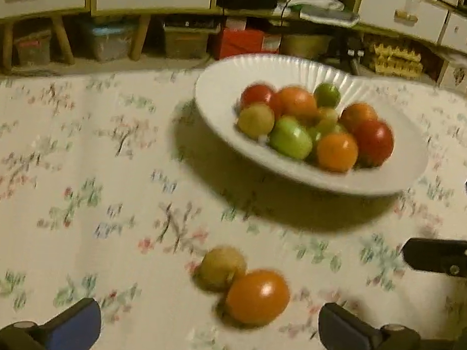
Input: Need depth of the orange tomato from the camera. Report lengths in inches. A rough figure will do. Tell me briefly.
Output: The camera is separated from the orange tomato by 8 in.
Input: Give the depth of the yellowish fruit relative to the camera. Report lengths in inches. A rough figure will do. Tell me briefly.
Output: Along the camera's viewing axis, the yellowish fruit is 8 in out.
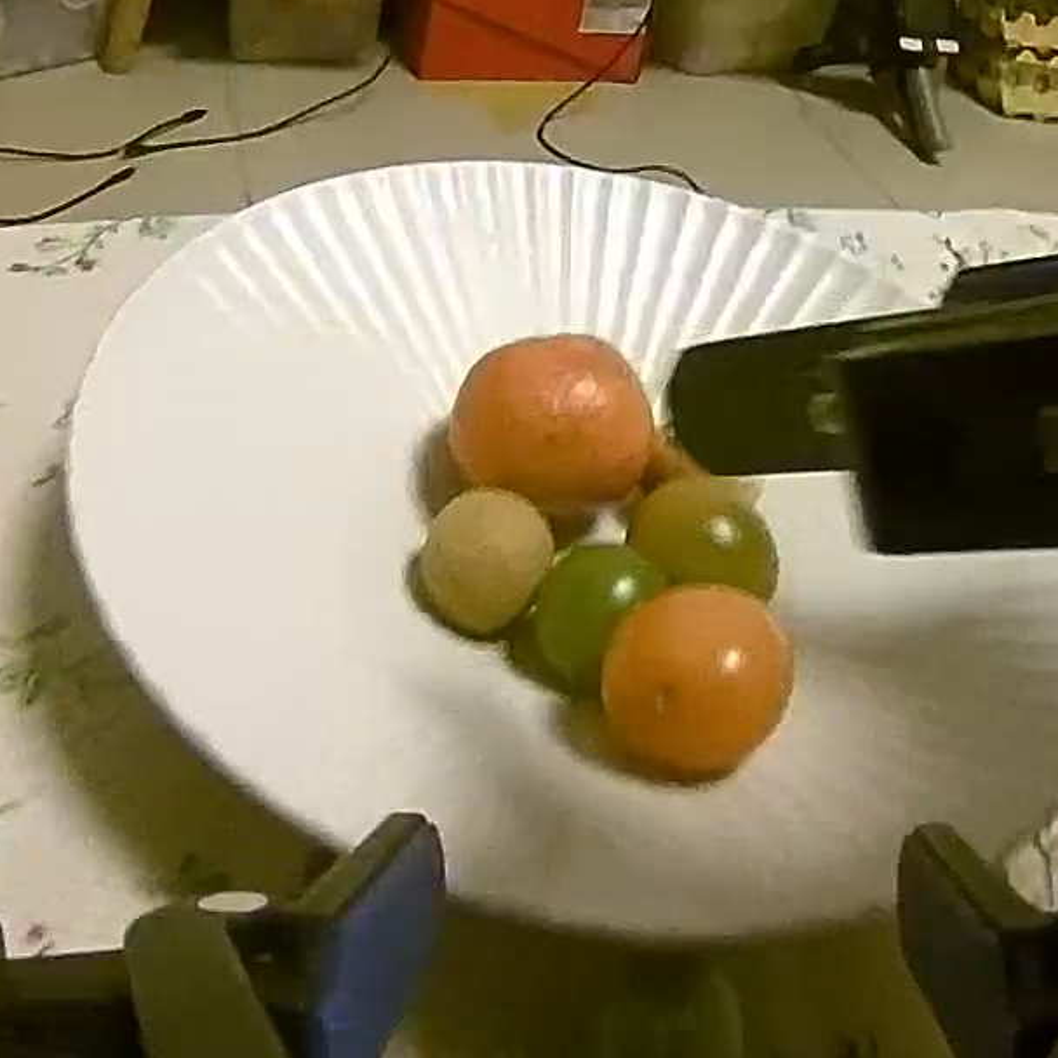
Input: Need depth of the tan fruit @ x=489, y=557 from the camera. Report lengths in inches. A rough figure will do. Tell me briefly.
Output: The camera is separated from the tan fruit @ x=489, y=557 by 10 in.
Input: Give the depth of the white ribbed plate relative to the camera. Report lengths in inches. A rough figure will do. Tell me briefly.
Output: Along the camera's viewing axis, the white ribbed plate is 10 in out.
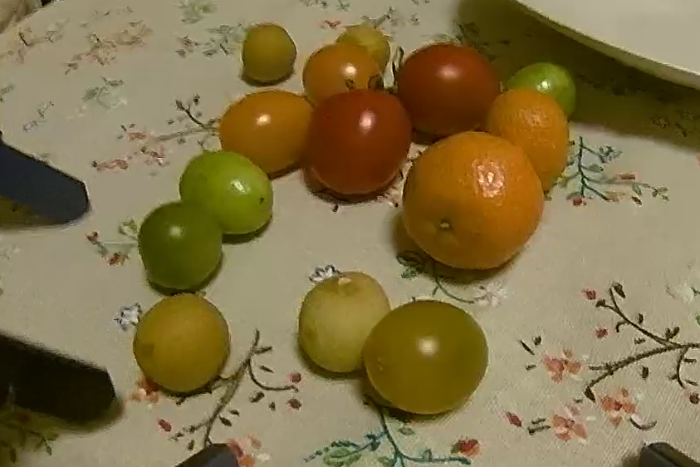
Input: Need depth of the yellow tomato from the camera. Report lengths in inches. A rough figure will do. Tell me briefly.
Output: The camera is separated from the yellow tomato by 6 in.
